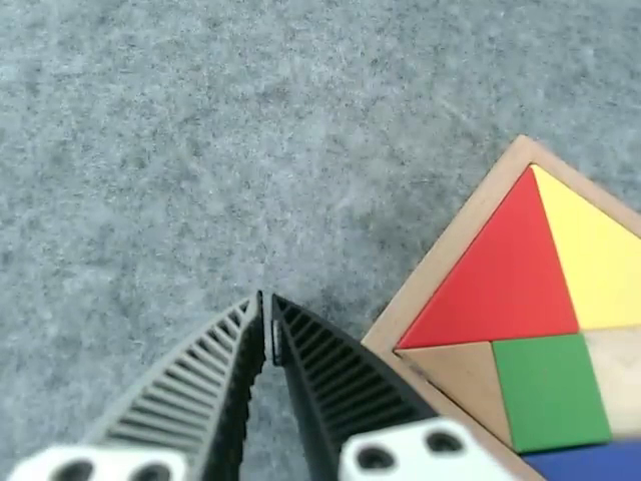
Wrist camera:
sensor-to-square wooden tray at (456,241) distance = 0.170m
sensor-to-point at (313,310) distance = 0.161m
sensor-to-point at (548,406) distance = 0.151m
